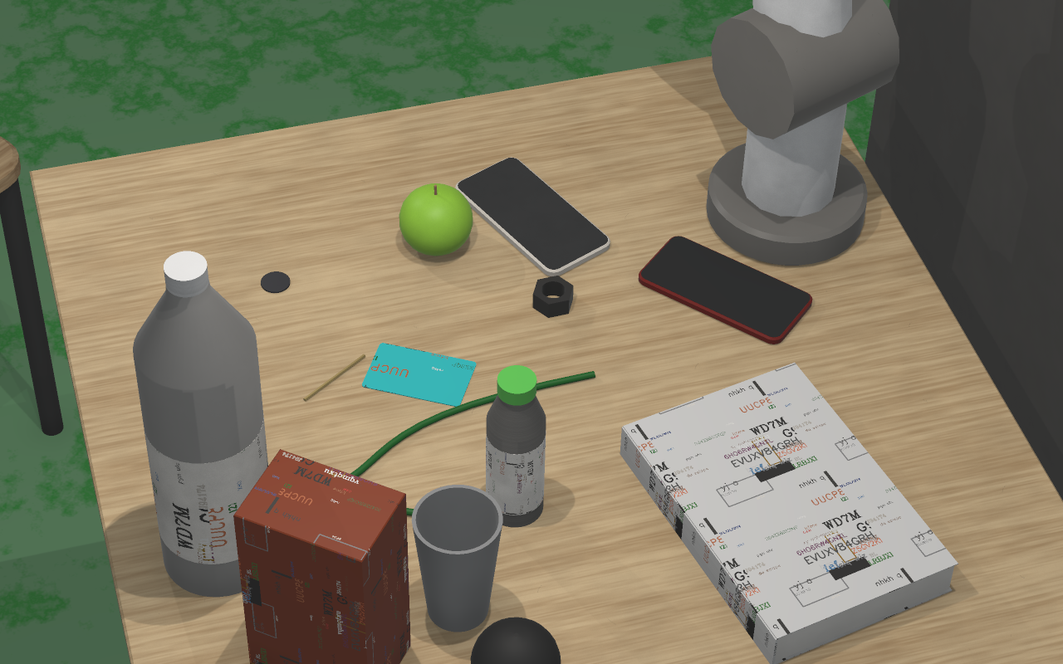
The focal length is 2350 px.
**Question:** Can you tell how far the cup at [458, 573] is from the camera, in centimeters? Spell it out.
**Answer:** One hundred seventy-three centimetres

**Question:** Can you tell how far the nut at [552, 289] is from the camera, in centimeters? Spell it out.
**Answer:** Two hundred five centimetres

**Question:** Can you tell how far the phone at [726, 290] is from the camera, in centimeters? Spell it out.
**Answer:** Two hundred five centimetres

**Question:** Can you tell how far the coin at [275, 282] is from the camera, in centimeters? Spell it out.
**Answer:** Two hundred five centimetres

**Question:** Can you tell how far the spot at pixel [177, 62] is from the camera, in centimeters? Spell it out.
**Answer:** Three hundred fifty-seven centimetres

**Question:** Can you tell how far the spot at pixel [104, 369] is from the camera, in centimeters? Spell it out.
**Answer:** One hundred ninety-eight centimetres

